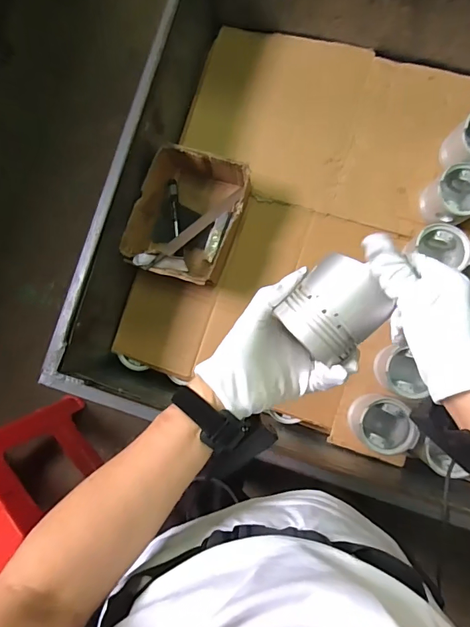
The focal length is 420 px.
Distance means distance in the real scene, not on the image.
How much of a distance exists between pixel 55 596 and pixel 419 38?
0.88 m

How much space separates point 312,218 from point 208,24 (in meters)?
0.41

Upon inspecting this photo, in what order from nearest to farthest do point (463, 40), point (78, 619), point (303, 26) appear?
point (78, 619), point (463, 40), point (303, 26)

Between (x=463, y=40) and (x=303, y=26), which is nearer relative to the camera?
(x=463, y=40)

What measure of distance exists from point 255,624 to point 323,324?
9.09 inches

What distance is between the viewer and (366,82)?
0.77m

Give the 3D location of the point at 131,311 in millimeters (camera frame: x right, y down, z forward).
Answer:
(-190, -4, 772)

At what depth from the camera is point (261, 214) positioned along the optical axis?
2.524 feet

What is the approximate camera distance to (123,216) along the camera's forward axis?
68.5 centimetres

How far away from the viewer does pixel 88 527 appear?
1.052ft

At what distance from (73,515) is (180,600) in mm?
103

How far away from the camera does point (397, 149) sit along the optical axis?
2.465ft

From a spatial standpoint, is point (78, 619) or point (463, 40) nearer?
point (78, 619)

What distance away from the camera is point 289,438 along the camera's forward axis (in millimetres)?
691

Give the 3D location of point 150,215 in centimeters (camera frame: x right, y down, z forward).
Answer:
(-15.2, -17.6, 75.4)

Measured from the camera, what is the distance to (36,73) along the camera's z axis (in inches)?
59.65

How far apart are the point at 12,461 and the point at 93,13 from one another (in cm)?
159.4

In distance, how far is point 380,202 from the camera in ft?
2.44

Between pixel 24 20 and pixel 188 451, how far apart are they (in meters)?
1.69

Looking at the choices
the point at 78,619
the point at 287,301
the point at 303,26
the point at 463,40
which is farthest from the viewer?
the point at 303,26

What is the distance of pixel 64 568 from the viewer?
305mm

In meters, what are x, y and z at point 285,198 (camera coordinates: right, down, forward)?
(0.093, -0.210, 0.766)
